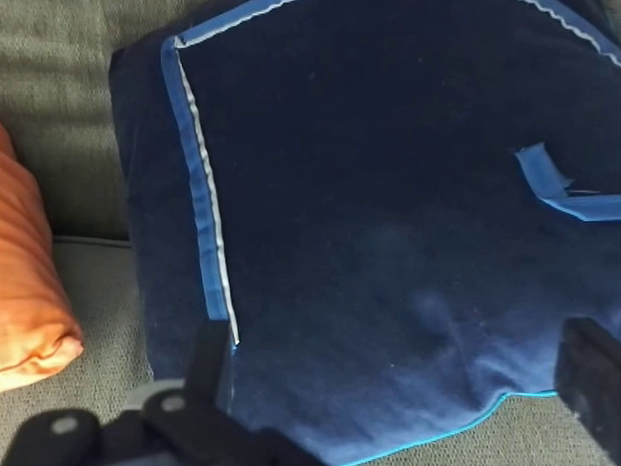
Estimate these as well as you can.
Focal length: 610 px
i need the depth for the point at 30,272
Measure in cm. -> 48.0 cm.
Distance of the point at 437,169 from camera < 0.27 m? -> No.
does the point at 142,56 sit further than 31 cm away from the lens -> Yes.
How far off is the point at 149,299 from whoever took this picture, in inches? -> 16.9 in.
